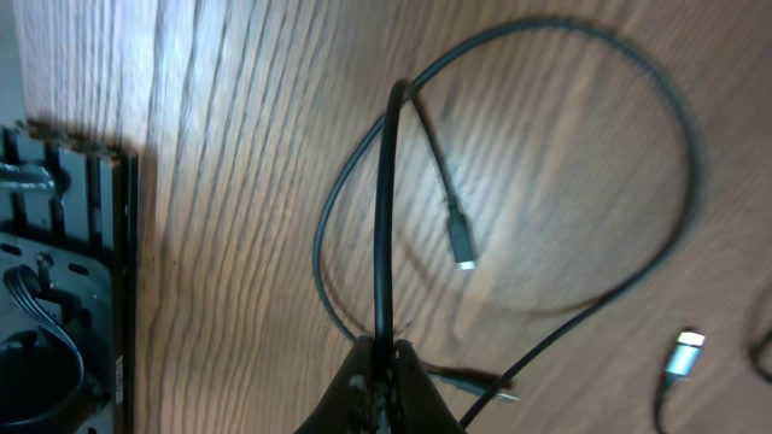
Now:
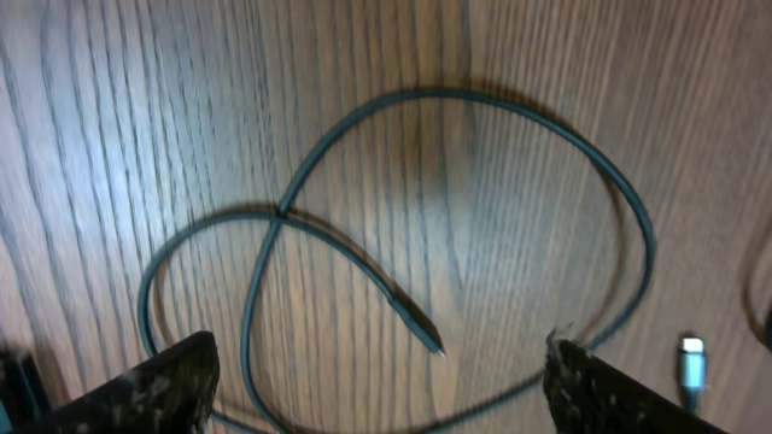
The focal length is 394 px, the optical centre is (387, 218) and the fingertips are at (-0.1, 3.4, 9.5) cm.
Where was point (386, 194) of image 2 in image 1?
[499, 117]
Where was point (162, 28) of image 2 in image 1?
out of view
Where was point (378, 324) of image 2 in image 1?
[440, 232]
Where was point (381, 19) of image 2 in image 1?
out of view
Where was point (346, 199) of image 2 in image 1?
[463, 108]
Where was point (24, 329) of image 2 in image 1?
[141, 132]
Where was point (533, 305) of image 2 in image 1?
[579, 259]
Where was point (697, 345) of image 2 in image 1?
[698, 340]
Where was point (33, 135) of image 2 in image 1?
out of view
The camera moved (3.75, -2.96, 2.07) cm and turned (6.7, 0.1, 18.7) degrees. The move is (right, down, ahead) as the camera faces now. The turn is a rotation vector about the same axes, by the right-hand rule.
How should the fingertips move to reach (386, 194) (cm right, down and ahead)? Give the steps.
In image 1: (499, 117)
Lens distortion: small
Without the rotation = (499, 117) rotated by (-6.7, -0.1, -18.7) degrees = (465, 135)
Shift in x = 465 − 386 = 79 px
Pixels from centre = 465 − 387 = 78 px
Depth = (focal length × move right − pixels from centre × move ahead) ÷ shift = (394 × 3.75 − 78 × 2.07) ÷ 79 = (1477.5 − 161.46) ÷ 79 = 1316.04 ÷ 79 = 16.7 cm
Right of the camera = (x − centre x) × depth ÷ focal length = (386 − 387) × 16.7 ÷ 394 = 0.0 cm
Down from the camera = (y − centre y) × depth ÷ focal length = (194 − 218) × 16.7 ÷ 394 = -1.0 cm
From the fingertips = (right, down, depth) − fingertips = (0.0, -1.0, 16.7) − (-0.1, 3.4, 9.5) = (0.1, -4.4, 7.2) cm
Between the fingers? no
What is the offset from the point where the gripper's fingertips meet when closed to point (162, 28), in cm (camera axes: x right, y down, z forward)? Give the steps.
In image 1: out of view, so can't triangulate
Estimated depth ≈ 14.0 cm
Right of the camera ≈ -8.1 cm
Down from the camera ≈ -6.9 cm
From the fingertips = (right, down, depth) − fingertips = (-8.1, -6.9, 14.0) − (-0.1, 3.4, 9.5) = (-8.0, -10.3, 4.5) cm
Between the fingers? no
